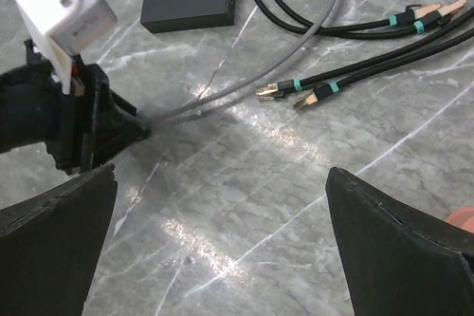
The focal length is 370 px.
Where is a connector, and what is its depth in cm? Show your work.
Pixel: (446, 12)
Opposite edges: (415, 28), (467, 2)
Span in pixels = √((467 - 415)² + (28 - 2)²) = 58 px
Physical span ≈ 4.7 cm
Depth = focal length × physical span / span in pixels = 370 × 4.7 / 58 = 30.0 cm
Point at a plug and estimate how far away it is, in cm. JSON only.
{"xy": [66, 13], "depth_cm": 23.3}
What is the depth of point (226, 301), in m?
0.327
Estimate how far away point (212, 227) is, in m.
0.347
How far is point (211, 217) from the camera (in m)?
0.350
